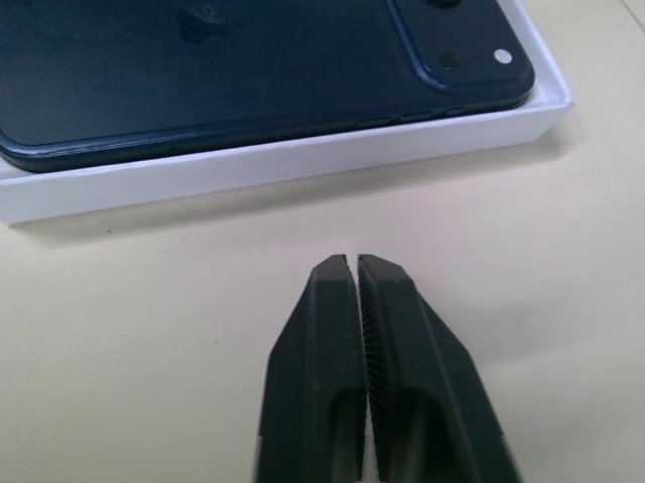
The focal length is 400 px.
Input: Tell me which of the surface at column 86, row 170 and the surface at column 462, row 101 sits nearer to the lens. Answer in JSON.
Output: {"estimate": "surface at column 86, row 170"}
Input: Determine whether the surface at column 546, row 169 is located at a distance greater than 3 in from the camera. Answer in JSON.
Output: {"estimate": true}
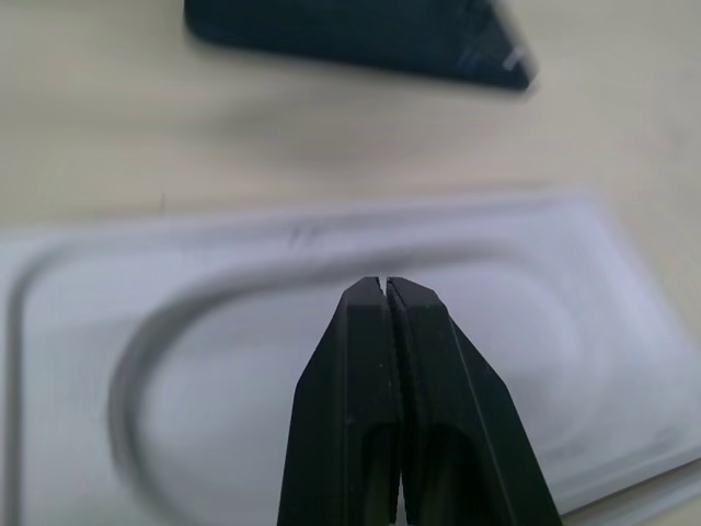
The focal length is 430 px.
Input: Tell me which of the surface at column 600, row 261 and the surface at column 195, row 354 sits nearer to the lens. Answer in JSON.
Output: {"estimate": "surface at column 195, row 354"}
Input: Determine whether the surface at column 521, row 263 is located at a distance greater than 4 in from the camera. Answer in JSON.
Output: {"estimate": true}
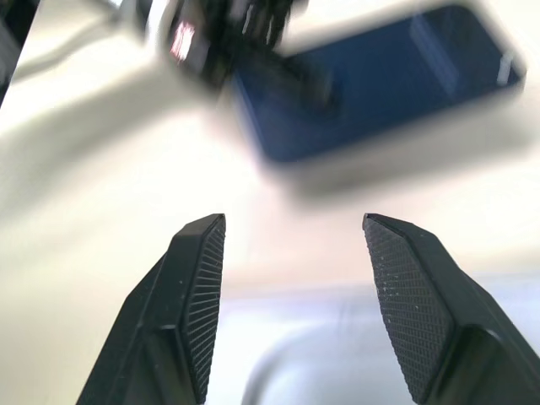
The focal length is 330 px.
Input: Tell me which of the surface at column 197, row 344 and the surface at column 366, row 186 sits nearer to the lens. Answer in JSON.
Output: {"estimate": "surface at column 197, row 344"}
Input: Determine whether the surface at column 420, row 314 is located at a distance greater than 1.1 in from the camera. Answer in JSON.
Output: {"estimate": true}
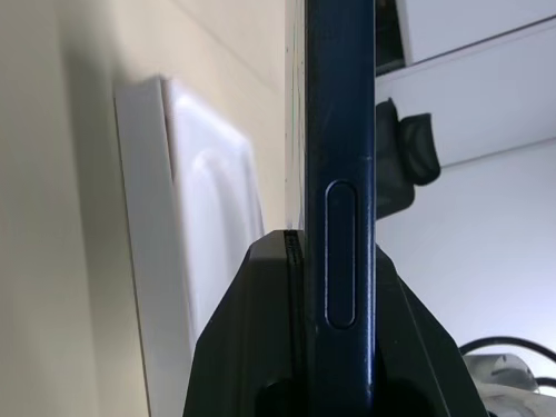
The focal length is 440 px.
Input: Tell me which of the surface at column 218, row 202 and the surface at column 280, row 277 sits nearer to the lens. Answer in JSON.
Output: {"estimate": "surface at column 280, row 277"}
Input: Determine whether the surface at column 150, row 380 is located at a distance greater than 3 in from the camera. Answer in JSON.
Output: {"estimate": true}
